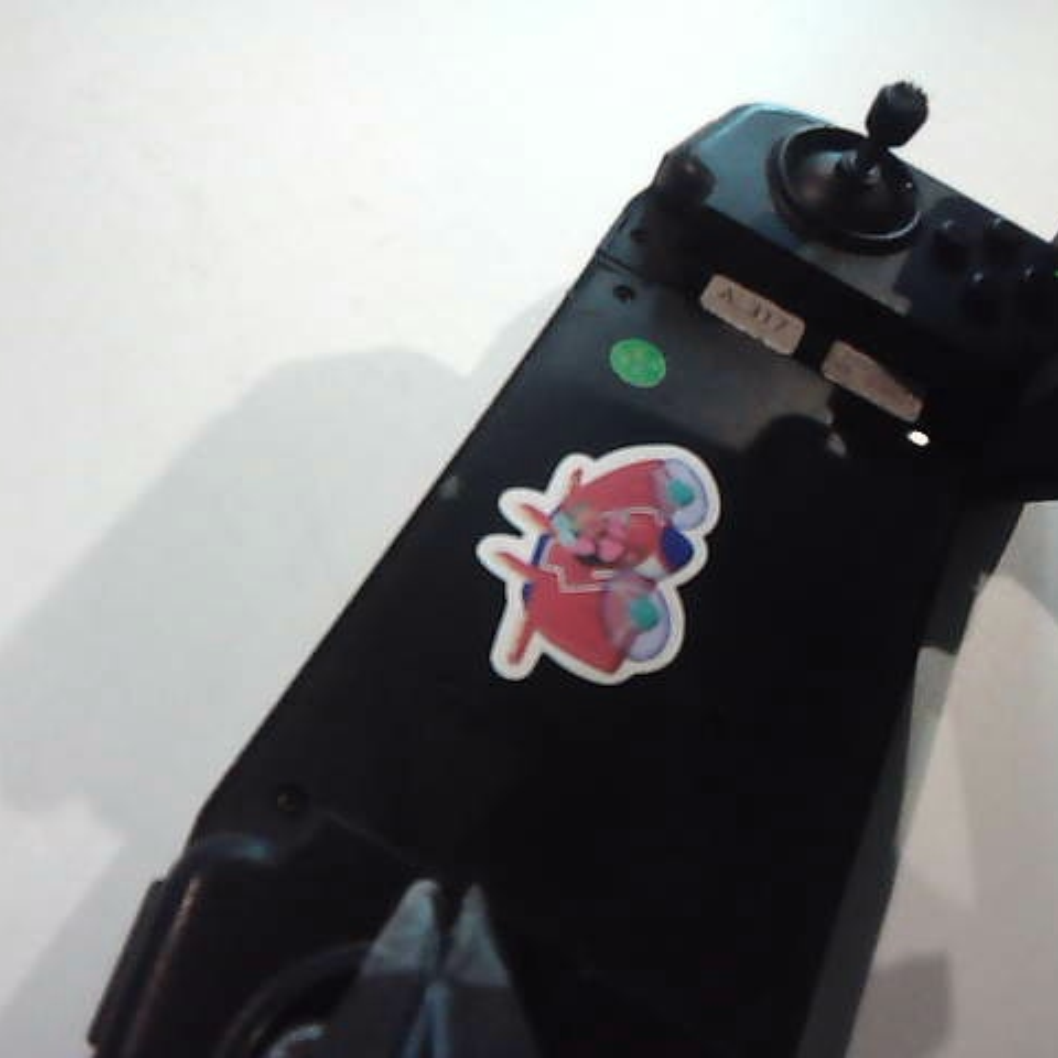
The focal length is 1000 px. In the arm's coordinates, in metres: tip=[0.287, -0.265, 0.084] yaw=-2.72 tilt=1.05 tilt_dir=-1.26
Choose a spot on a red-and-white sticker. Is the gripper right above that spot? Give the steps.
Red-and-white sticker: at (600, 556)
Where the gripper would land: (392, 996)
Gap right in the picture ≈ 0.023 m
Gap up in the picture ≈ 0.060 m
Picture right, in the arm's axes = (cos(yaw), sin(yaw)) = (cos(-2.72), sin(-2.72)) = (-0.912, -0.409)
Picture up, in the arm's axes = (-sin(yaw), cos(yaw)) = (0.409, -0.912)
Move = gap right · picture right + gap up · picture up = 0.023 · (-0.912, -0.409) + 0.060 · (0.409, -0.912) = (0.004, -0.064) m
Target = tip + move = (0.287, -0.265) + (0.004, -0.064) = (0.291, -0.329) m
Length of the move = √(0.004² + (-0.064)²) = 0.064 m
Lined up (within 0.02 m)? 0.064 ≥ 0.02, so no
